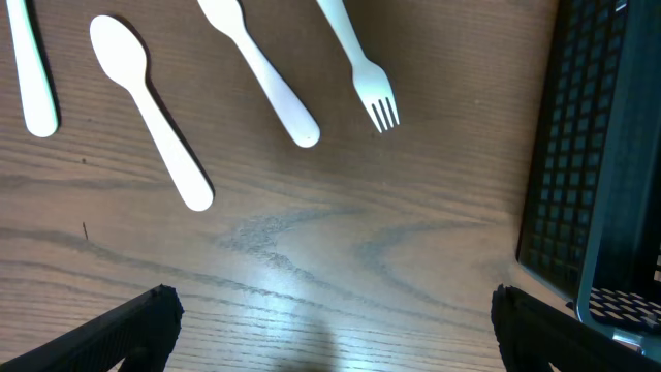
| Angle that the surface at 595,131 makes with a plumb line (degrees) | 9 |
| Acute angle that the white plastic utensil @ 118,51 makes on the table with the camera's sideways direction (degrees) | 65 |
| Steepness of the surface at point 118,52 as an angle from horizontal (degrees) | 0 |
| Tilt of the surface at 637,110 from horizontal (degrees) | 1 |
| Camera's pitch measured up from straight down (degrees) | 3 |
